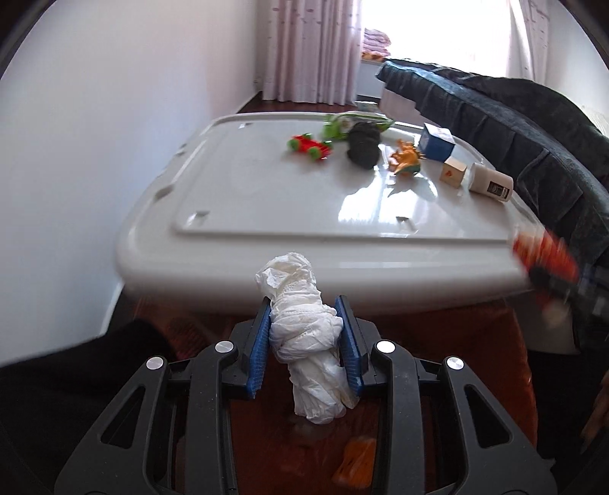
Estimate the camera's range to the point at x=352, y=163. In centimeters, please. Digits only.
33.1
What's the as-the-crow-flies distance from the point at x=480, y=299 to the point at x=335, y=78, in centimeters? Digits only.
201.5
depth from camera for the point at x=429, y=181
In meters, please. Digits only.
0.317
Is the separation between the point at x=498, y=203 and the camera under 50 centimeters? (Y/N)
Y
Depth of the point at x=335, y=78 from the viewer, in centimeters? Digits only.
157.7
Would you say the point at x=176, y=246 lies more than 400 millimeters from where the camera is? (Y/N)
N
